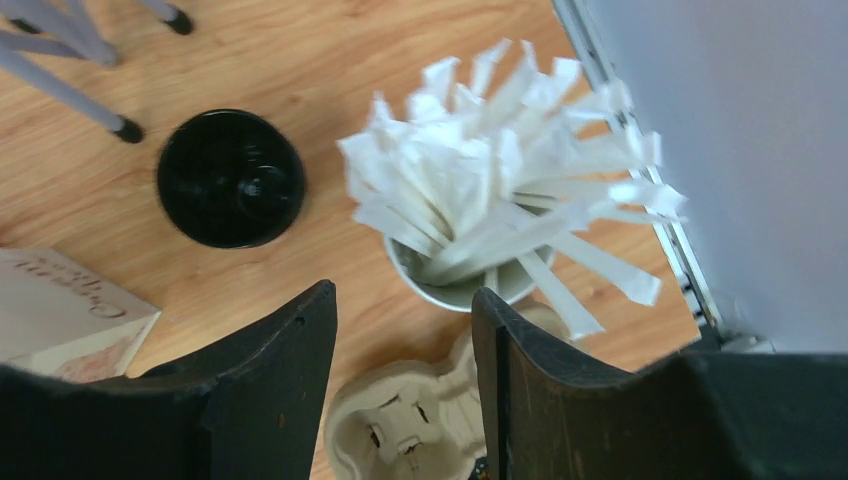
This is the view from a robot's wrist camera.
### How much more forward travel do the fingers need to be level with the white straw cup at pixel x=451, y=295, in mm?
About 60 mm.

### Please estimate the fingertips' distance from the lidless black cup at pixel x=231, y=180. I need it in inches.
9.7 in away.

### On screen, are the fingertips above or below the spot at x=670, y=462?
In the shot, the fingertips are above the spot at x=670, y=462.

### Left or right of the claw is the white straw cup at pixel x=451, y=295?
Right, judging by the image.

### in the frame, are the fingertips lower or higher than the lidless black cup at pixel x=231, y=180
In the frame, the fingertips appear lower than the lidless black cup at pixel x=231, y=180.

